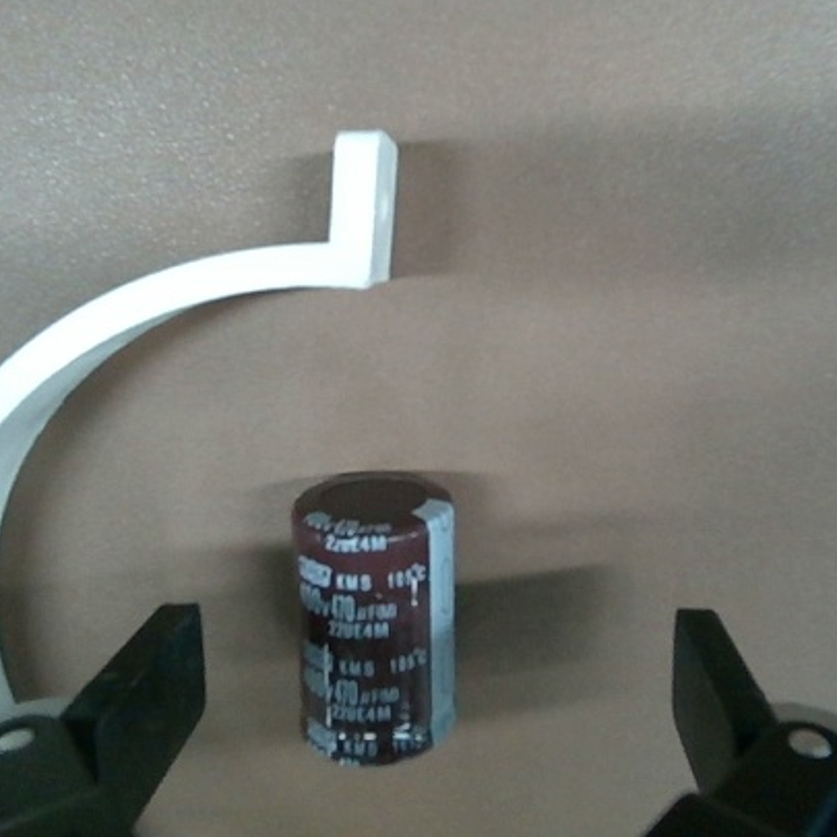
width across the dark maroon capacitor at 373,532: 1 inch.
distance camera to the dark maroon capacitor at 373,532: 5 inches.
longest side of the dark maroon capacitor at 373,532: 2 inches.
